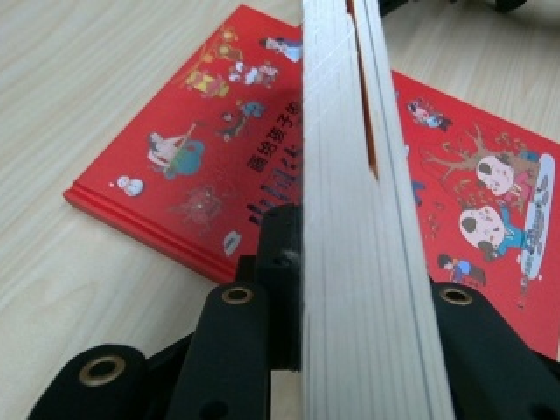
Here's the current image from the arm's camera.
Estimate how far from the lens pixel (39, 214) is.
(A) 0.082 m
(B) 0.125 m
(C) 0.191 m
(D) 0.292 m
(C) 0.191 m
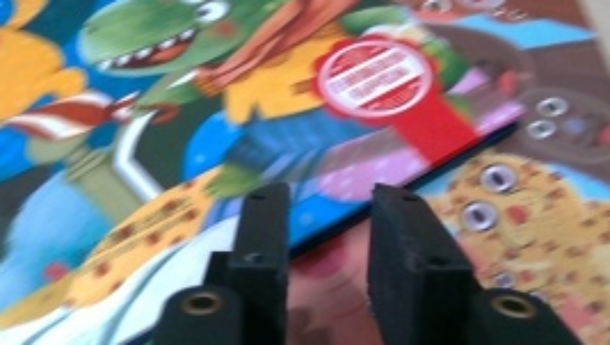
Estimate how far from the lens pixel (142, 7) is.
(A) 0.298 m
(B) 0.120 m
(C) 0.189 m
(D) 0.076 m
(C) 0.189 m
